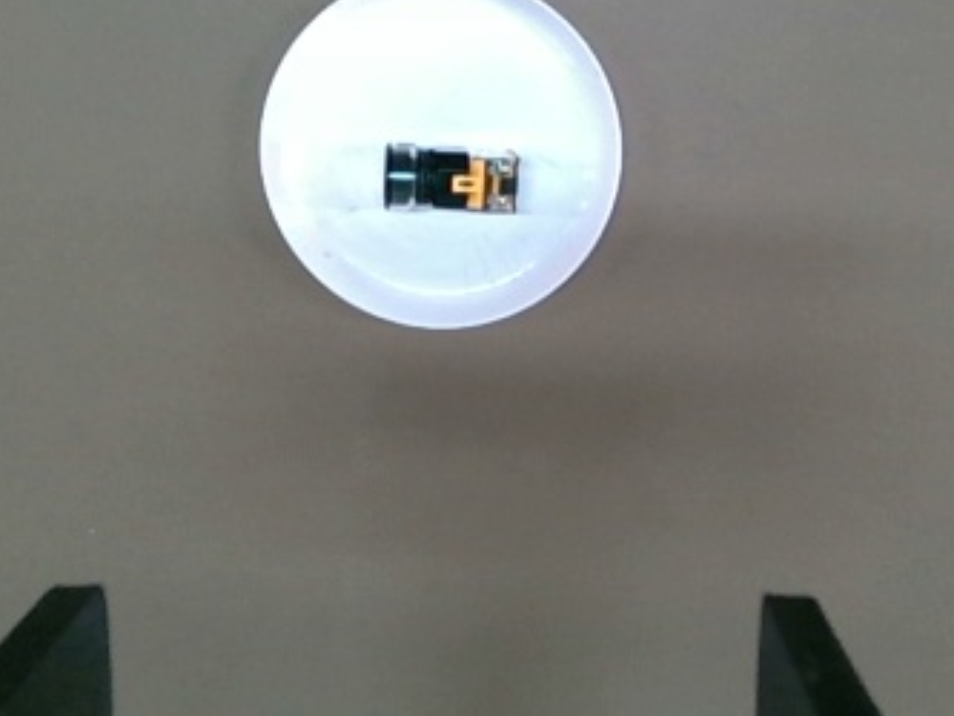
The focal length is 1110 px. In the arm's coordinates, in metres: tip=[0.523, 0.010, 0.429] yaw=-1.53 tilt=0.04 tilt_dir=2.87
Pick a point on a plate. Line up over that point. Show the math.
Plate: pixel (442, 279)
Where the gripper would land: (498, 211)
Offset right in the picture: about -0.031 m
Offset up in the picture: about -0.040 m
Picture right, in the arm's axes = (cos(yaw), sin(yaw)) = (cos(-1.53), sin(-1.53)) = (0.041, -0.999)
Picture up, in the arm's axes = (-sin(yaw), cos(yaw)) = (0.999, 0.041)
Move = offset right * picture right + offset up * picture up = -0.031 * (0.041, -0.999) + (-0.040) * (0.999, 0.041) = (-0.041, 0.029) m
New position = tip + move = (0.523, 0.010) + (-0.041, 0.029) = (0.482, 0.039) m
Length of the move = sqrt((-0.041)^2 + 0.029^2) = 0.050 m
Already lined up (within 0.02 m)? 0.050 >= 0.02, so no
